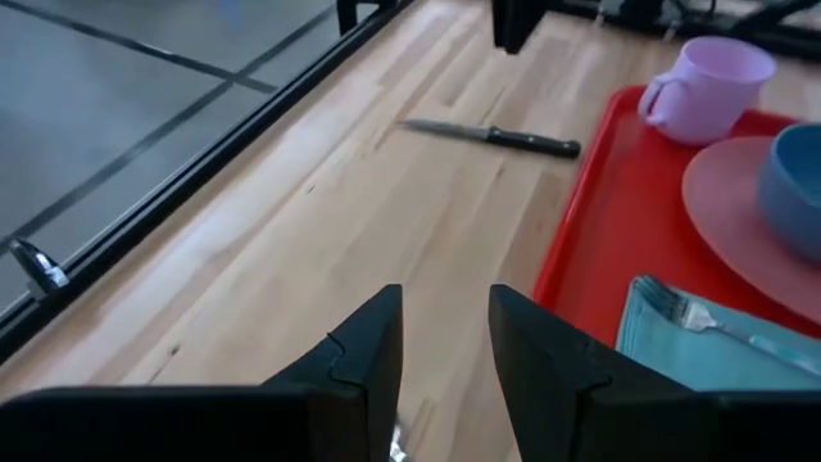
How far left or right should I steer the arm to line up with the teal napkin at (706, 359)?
right: 21.3 centimetres
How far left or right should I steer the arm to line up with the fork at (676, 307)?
right: 20.7 centimetres
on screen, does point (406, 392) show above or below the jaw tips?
below
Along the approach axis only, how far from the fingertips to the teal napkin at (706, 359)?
16.6 centimetres
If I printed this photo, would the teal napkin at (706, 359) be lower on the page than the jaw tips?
yes
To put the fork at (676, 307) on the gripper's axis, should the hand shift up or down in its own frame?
down
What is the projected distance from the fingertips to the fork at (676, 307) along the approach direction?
20.3 centimetres
